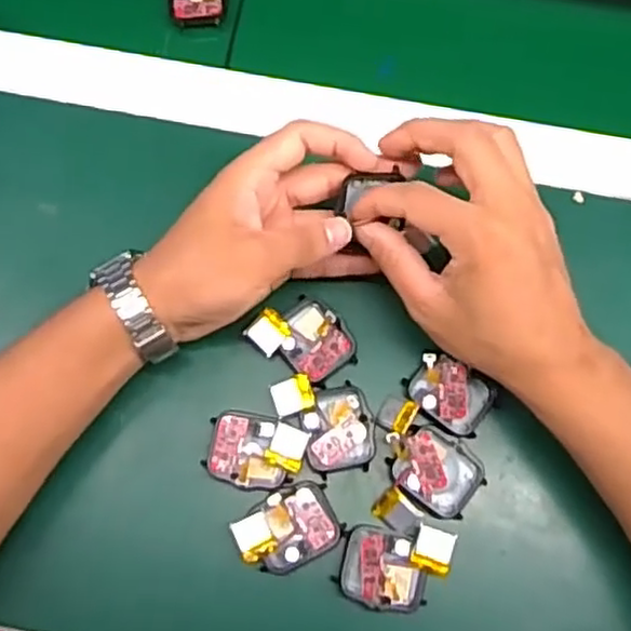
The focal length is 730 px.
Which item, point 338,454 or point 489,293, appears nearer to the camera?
point 489,293

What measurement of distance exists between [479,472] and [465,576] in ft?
0.185

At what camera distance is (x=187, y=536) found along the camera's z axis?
401 mm

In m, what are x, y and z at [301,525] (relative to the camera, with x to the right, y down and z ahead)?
(-0.007, 0.108, 0.380)

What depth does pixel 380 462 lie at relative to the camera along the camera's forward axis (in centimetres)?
39.8

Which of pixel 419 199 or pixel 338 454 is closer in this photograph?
pixel 419 199

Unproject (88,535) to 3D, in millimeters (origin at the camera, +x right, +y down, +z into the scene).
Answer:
(-120, 116, 388)

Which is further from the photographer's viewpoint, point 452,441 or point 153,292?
point 452,441

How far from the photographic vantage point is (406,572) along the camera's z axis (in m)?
0.380

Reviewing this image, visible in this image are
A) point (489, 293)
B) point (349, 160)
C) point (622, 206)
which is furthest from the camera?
point (622, 206)

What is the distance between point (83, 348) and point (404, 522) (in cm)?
18.7

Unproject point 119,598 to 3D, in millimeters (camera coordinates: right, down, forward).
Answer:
(-104, 150, 391)

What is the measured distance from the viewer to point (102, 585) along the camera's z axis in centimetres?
38.9

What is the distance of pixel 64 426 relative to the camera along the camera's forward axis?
36.2 cm

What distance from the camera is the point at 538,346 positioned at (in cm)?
34.3

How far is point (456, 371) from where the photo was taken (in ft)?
1.289

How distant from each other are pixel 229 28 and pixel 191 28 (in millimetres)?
24

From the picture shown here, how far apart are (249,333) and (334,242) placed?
0.224ft

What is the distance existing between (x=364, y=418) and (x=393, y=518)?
54mm

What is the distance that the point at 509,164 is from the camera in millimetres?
347

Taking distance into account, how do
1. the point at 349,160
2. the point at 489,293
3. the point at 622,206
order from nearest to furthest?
the point at 489,293, the point at 349,160, the point at 622,206

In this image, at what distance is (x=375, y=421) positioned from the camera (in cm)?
40.1

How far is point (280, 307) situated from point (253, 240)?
0.067m
